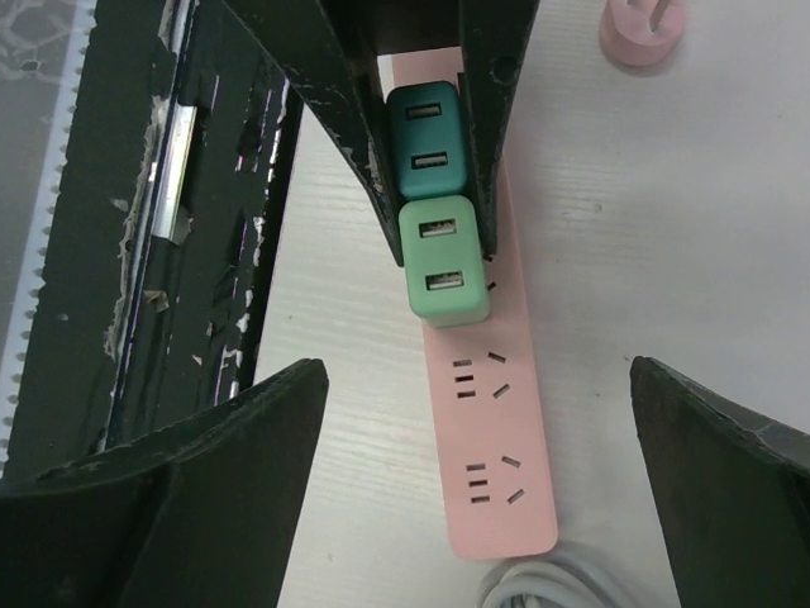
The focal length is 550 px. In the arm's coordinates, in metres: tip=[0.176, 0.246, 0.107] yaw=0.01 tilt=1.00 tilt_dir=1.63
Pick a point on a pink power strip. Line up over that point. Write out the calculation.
Pink power strip: pixel (481, 360)
Spot straight below the gripper: (491, 367)
Gap right in the picture ≈ -0.004 m
Gap up in the picture ≈ 0.003 m
Picture right, in the arm's axes = (cos(yaw), sin(yaw)) = (cos(0.01), sin(0.01)) = (1.000, 0.010)
Picture up, in the arm's axes = (-sin(yaw), cos(yaw)) = (-0.010, 1.000)
Move = gap right × picture right + gap up × picture up = -0.004 × (1.000, 0.010) + 0.003 × (-0.010, 1.000) = (-0.004, 0.003) m
New position = tip + move = (0.176, 0.246) + (-0.004, 0.003) = (0.172, 0.249) m
Distance to move = √((-0.004)² + 0.003²) = 0.005 m
Lined up already (within 0.02 m)? 0.005 < 0.02, so yes
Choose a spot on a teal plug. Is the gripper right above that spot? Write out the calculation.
Teal plug: pixel (422, 104)
Spot straight below the gripper: (491, 367)
Gap right in the picture ≈ -0.021 m
Gap up in the picture ≈ 0.090 m
Picture right, in the arm's axes = (cos(yaw), sin(yaw)) = (cos(0.01), sin(0.01)) = (1.000, 0.010)
Picture up, in the arm's axes = (-sin(yaw), cos(yaw)) = (-0.010, 1.000)
Move = gap right × picture right + gap up × picture up = -0.021 × (1.000, 0.010) + 0.090 × (-0.010, 1.000) = (-0.022, 0.090) m
New position = tip + move = (0.176, 0.246) + (-0.022, 0.090) = (0.154, 0.336) m
Distance to move = √((-0.022)² + 0.090²) = 0.093 m
Lined up (within 0.02 m)? 0.093 ≥ 0.02, so no
